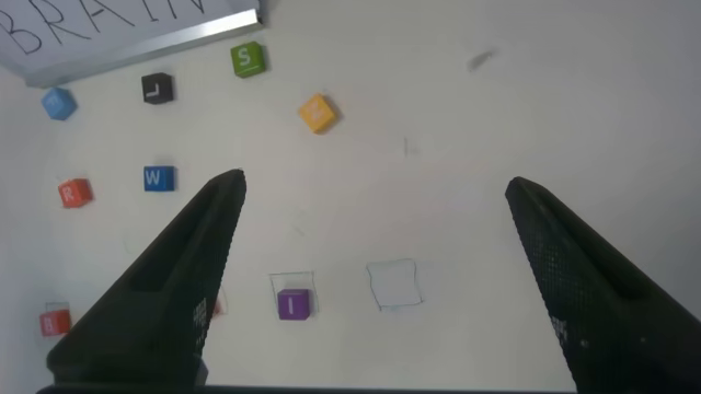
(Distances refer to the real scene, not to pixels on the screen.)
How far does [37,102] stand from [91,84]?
94mm

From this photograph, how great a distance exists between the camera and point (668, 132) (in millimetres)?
300

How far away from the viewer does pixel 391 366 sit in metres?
0.37

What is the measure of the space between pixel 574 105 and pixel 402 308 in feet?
0.82

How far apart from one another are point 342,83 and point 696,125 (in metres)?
0.31

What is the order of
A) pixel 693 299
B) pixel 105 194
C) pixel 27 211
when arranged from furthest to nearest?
pixel 27 211 > pixel 105 194 > pixel 693 299

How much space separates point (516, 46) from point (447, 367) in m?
0.32

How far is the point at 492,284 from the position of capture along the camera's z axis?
0.34 meters

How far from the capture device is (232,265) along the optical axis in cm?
40.5

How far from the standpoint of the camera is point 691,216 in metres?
0.30

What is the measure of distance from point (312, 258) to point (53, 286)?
378mm

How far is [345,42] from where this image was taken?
363 millimetres

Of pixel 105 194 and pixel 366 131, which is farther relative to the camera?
pixel 105 194

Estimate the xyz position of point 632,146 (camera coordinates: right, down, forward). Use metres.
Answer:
(0.248, -0.048, 0.307)

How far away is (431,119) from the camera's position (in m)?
0.35

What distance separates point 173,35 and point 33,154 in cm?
27.5

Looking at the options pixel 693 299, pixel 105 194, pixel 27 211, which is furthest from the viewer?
pixel 27 211

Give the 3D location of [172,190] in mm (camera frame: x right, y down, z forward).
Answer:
(-208, -12, 420)

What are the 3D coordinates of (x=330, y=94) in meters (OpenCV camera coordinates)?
(-0.018, -0.111, 0.369)

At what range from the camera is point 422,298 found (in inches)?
14.06

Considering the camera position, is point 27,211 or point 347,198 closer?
point 347,198

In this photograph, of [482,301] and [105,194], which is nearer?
[482,301]

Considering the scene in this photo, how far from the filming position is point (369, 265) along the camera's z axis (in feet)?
1.21
